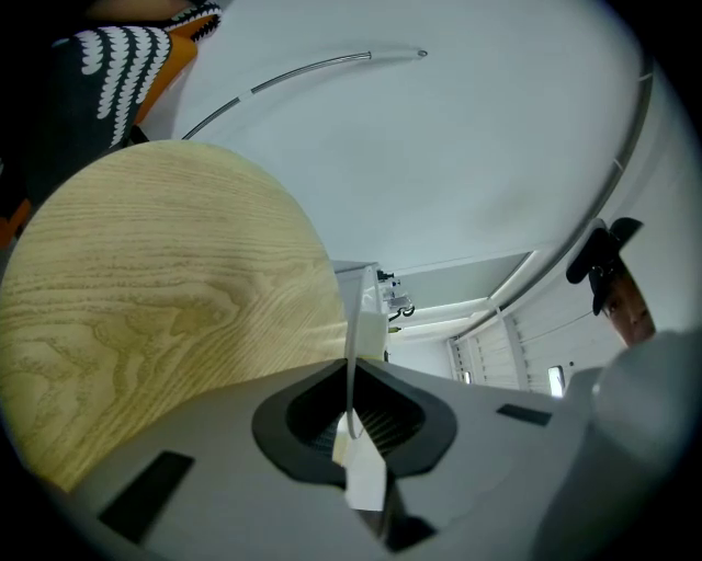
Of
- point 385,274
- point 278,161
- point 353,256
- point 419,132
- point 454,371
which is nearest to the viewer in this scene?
point 419,132

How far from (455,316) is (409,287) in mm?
1325

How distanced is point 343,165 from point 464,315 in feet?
8.57

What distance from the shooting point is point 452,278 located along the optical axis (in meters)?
1.45

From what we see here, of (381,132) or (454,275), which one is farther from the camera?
(454,275)

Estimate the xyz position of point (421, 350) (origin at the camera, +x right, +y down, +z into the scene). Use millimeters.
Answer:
(1498, 1560, 3398)

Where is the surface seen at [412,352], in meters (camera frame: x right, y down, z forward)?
(1.286, 1.592, 3.385)

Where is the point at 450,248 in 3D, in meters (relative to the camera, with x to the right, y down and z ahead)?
(0.601, -0.206, 0.949)

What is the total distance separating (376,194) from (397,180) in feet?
0.34

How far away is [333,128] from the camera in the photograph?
0.40m

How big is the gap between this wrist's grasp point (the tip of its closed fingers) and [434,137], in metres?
0.67

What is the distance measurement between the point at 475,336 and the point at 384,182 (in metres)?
3.76

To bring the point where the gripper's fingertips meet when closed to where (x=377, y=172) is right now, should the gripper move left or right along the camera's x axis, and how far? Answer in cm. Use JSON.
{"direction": "right", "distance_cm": 7.7}

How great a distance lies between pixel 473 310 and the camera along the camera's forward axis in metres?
2.13

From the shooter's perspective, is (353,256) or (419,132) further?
(353,256)

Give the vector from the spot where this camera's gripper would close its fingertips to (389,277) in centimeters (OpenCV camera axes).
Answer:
(24.0, -7.5, 104.2)

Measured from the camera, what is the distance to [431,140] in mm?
430

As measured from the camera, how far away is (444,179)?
0.56 m

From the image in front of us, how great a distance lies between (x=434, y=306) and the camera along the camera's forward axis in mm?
2071

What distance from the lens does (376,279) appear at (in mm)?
1075

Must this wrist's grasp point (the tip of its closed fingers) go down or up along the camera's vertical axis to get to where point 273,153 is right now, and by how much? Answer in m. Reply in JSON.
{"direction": "up", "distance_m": 0.486}

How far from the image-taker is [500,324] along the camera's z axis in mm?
2090

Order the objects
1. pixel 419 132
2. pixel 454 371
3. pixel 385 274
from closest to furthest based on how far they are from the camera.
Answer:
1. pixel 419 132
2. pixel 385 274
3. pixel 454 371

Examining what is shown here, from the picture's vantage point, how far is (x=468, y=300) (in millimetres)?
1987

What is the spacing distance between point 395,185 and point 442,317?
220.8 centimetres

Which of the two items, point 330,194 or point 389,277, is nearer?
point 330,194

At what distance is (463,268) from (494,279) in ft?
2.00
